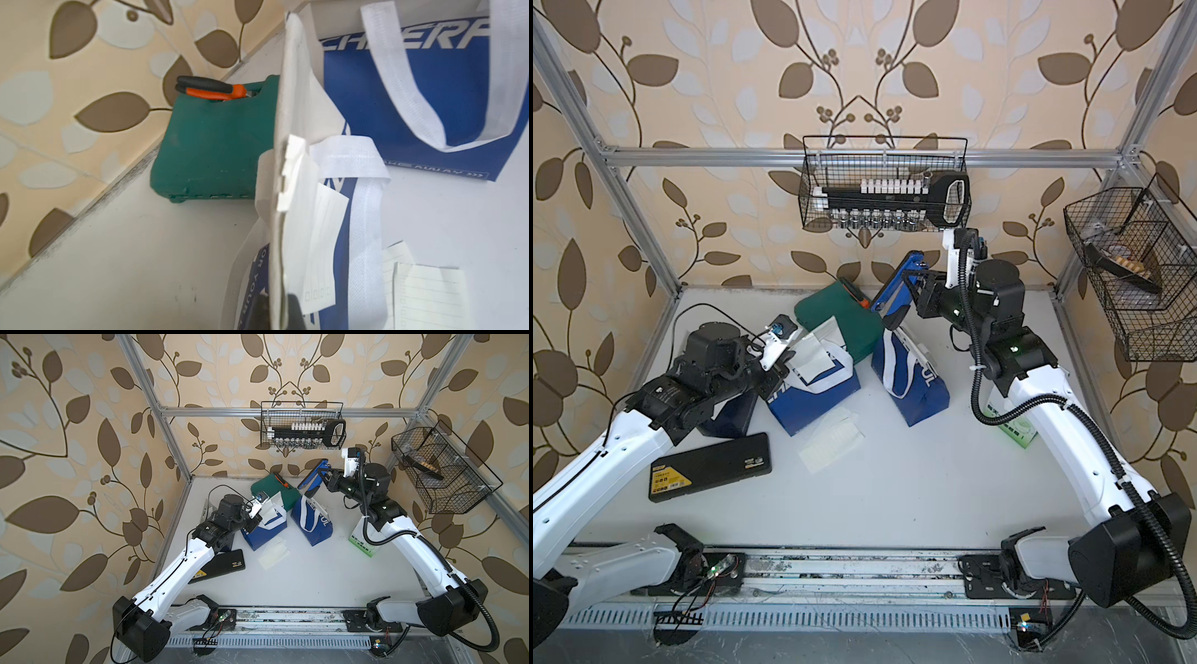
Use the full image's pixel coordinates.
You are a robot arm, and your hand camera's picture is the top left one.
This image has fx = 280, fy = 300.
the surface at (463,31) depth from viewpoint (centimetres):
21.1
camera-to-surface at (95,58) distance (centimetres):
42.6
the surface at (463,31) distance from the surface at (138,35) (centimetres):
44.1
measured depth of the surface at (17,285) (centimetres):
49.4
